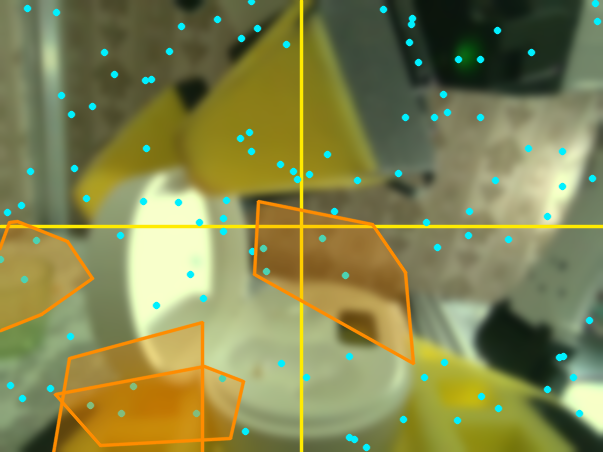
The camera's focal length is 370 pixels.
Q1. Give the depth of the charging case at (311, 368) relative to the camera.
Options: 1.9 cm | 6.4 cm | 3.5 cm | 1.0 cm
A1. 6.4 cm

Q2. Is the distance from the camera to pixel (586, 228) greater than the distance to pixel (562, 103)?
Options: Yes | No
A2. No

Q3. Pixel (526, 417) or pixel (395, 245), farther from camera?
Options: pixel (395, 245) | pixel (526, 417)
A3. pixel (395, 245)

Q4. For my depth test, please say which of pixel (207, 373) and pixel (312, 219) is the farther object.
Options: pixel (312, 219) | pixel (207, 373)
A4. pixel (312, 219)

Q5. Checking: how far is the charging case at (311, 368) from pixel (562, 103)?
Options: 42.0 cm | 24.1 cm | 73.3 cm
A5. 73.3 cm

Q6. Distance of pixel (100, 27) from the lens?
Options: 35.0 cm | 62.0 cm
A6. 62.0 cm

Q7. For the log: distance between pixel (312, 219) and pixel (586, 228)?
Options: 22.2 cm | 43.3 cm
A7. 43.3 cm

